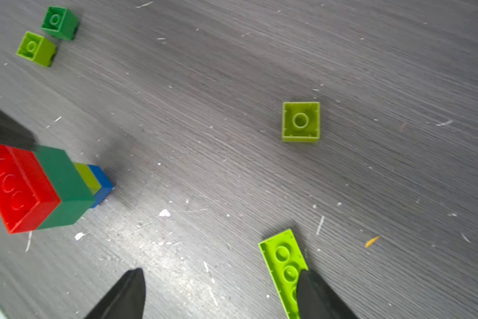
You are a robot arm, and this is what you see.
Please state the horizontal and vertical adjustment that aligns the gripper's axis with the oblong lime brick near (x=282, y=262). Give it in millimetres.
47 millimetres right, 94 millimetres down
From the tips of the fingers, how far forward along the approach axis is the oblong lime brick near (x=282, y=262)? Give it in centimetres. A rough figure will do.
around 8 centimetres
